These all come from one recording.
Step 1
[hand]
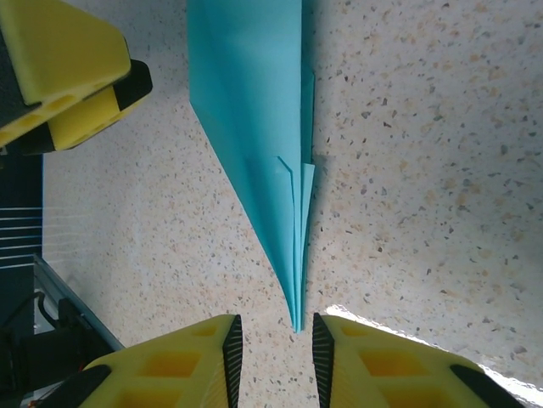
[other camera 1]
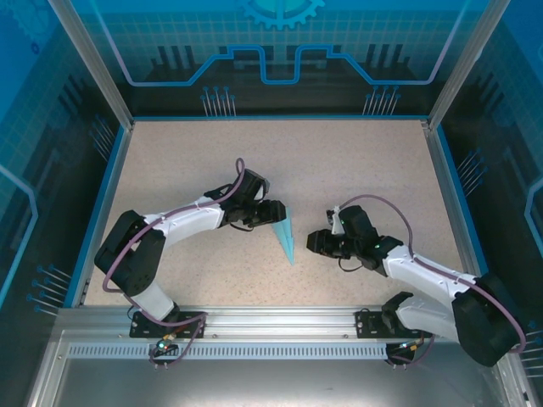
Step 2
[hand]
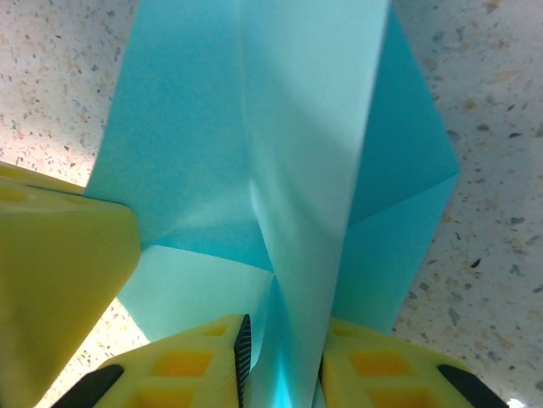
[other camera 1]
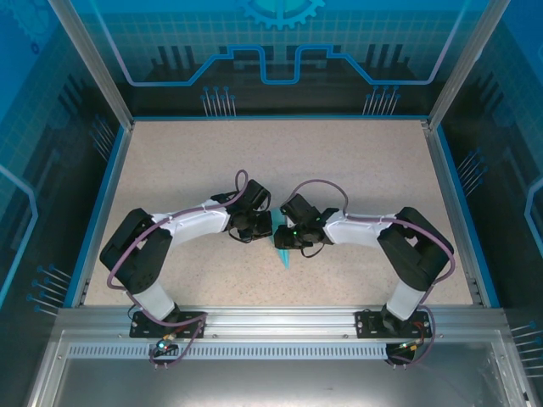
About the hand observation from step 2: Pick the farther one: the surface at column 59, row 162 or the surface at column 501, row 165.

Probably the surface at column 59, row 162.

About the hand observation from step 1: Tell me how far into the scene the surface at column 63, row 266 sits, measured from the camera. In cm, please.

Around 51 cm.

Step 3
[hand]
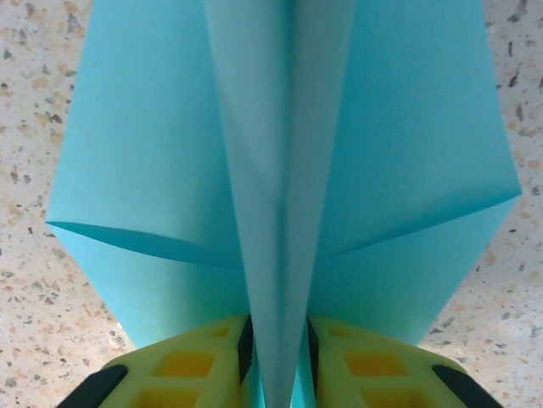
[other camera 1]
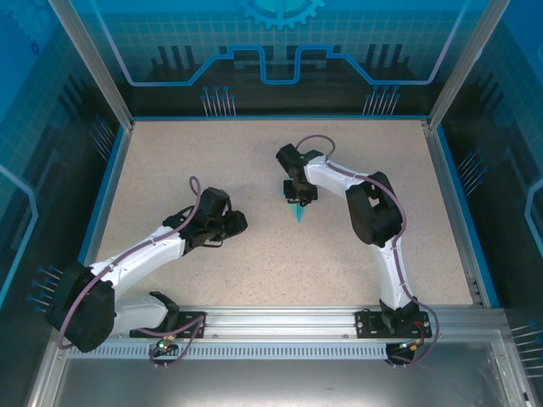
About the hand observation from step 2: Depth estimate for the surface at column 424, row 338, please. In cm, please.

I'd estimate 9 cm.

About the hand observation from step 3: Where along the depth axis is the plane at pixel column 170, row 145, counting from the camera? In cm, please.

Looks like 8 cm.

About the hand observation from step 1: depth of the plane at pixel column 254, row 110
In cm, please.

Depth: 18 cm.

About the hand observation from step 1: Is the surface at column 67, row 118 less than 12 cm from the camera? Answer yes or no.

No

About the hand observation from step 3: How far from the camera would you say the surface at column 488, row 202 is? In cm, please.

8 cm from the camera.

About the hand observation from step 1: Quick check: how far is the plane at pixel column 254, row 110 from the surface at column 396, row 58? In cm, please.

~8 cm

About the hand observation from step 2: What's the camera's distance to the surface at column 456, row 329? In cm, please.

Looks like 8 cm.

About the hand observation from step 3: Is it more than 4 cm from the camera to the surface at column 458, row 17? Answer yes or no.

Yes

